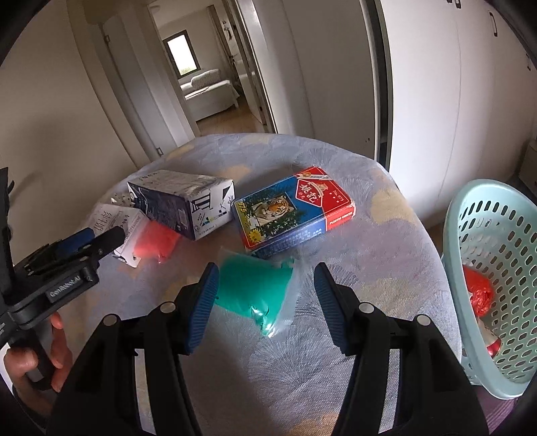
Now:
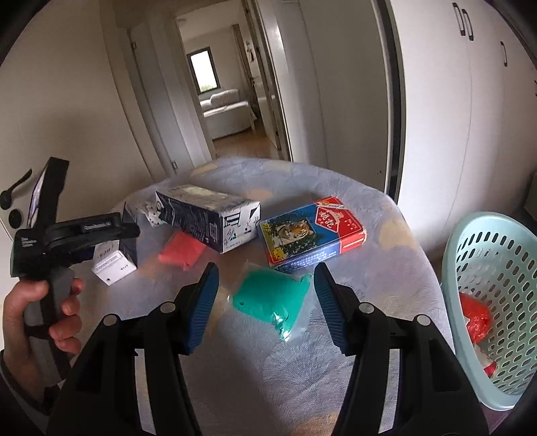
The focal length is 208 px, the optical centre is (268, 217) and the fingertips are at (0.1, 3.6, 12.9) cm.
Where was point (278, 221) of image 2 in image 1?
[254, 199]
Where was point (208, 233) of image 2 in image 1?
[178, 220]
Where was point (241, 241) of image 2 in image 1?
[215, 226]
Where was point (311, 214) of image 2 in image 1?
[291, 187]
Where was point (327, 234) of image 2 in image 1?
[310, 210]
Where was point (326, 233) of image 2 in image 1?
[309, 209]
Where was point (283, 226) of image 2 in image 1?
[260, 204]
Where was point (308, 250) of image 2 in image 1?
[289, 230]
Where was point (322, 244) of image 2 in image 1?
[304, 222]
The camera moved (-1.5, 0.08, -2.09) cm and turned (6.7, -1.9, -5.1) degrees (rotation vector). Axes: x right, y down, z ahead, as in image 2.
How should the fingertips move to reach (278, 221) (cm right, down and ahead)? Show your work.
In image 1: (254, 199)
Lens distortion: small
With the camera's turn undone = (254, 199) rotated by (-6.7, 1.9, 5.1) degrees = (262, 222)
Shift in x = 262 - 278 = -16 px
Pixels from centre = 262 - 268 = -6 px
Depth = (focal length · move right - pixels from centre · move ahead) / shift = (208 · (-1.5) - (-6) · (-2.09)) / (-16) = (-312 - 12.54) / (-16) = -324.54 / (-16) = 20.3 cm
Right of the camera = (x - centre x) · depth / focal length = (278 - 268) · 20.3 / 208 = 1.0 cm
Down from the camera = (y - centre y) · depth / focal length = (221 - 217) · 20.3 / 208 = 0.4 cm
Offset = (right, down, depth) - fingertips = (1.0, 0.4, 20.3) - (0.1, 3.6, 12.9) = (0.9, -3.2, 7.4) cm
If I closed now, would that point be between the fingertips? no
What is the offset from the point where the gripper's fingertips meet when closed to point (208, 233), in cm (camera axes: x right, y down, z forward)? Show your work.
In image 1: (178, 220)
Lens distortion: too large to triangulate
Depth by eye ≈ 18.9 cm
Right of the camera ≈ -5.7 cm
Down from the camera ≈ 1.5 cm
Offset = (right, down, depth) - fingertips = (-5.7, 1.5, 18.9) - (0.1, 3.6, 12.9) = (-5.8, -2.1, 6.0) cm
If I closed now, would that point be between the fingertips? no
